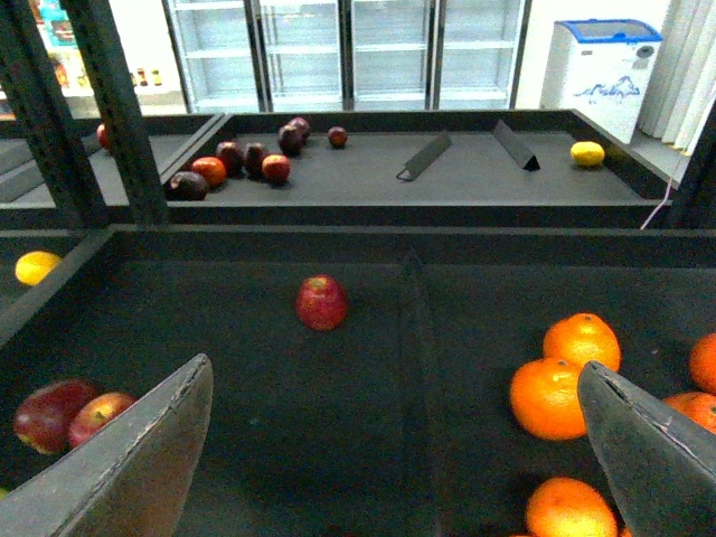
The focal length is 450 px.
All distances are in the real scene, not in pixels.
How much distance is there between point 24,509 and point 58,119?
934mm

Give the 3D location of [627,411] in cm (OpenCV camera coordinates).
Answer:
(5.0, 2.6, 8.2)

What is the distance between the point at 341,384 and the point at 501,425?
0.215m

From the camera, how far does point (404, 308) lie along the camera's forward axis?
718 mm

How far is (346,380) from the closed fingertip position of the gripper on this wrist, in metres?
0.540

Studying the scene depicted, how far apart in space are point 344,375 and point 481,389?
0.622ft

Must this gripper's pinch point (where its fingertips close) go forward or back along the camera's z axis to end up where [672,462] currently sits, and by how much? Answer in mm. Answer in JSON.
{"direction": "back", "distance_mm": 28}

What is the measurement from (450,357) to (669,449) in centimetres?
59.3

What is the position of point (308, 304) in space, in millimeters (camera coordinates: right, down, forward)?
(-75, 46, 668)

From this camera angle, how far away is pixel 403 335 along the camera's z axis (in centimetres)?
67.6

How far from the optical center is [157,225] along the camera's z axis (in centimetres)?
86.9

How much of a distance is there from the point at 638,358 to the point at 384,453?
390 mm

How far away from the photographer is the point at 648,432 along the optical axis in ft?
0.253

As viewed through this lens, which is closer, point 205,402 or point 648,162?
point 205,402

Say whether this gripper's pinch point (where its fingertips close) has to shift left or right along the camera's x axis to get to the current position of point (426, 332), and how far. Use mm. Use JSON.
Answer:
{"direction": "right", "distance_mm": 91}

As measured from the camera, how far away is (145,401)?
0.259ft

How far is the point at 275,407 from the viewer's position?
23.01 inches

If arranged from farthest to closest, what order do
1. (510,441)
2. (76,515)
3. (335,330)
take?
(335,330) > (510,441) > (76,515)

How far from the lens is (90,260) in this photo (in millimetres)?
790

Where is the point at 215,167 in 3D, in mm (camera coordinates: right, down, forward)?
(-382, -285, 1186)

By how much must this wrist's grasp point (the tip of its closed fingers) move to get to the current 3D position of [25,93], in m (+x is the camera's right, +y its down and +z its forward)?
(-0.559, -0.321, 0.629)

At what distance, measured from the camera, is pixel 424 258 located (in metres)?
0.840

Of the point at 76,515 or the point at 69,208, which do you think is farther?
the point at 69,208

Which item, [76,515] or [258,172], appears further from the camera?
[258,172]

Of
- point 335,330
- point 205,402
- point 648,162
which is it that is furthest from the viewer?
point 648,162

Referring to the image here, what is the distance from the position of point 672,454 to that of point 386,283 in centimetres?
73.9

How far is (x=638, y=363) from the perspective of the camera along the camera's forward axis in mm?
619
